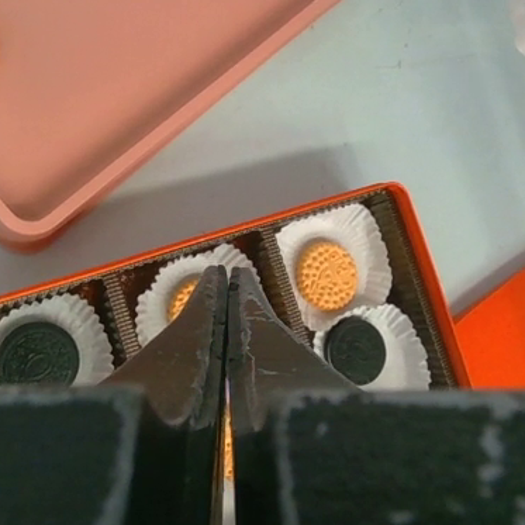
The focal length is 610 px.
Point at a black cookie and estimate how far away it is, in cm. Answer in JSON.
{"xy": [40, 349], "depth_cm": 34.4}
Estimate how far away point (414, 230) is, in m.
0.418
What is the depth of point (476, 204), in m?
0.518
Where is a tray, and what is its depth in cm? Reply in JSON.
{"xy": [147, 0], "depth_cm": 41.8}
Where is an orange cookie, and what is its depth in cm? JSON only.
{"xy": [325, 283], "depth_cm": 42.9}
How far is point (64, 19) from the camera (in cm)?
39.3
